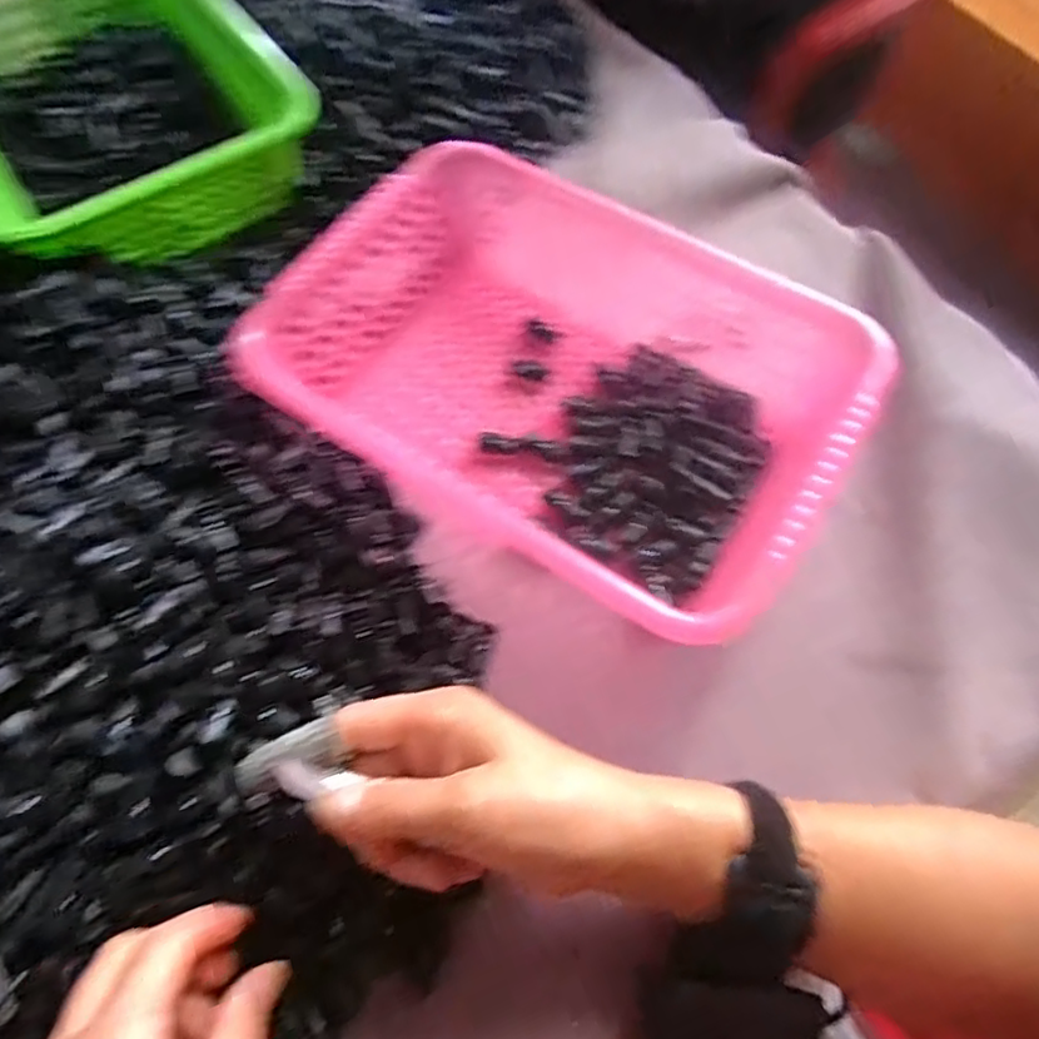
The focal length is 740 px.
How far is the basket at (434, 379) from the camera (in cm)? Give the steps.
Opposite edges: (311, 244), (825, 510)
True size ≈ 33.5 cm
Size in the image = √((825 - 311)² + (510 - 244)²) = 579 px
Depth = focal length · true size / size in the image = 740 · 33.5 / 579 = 42.8 cm
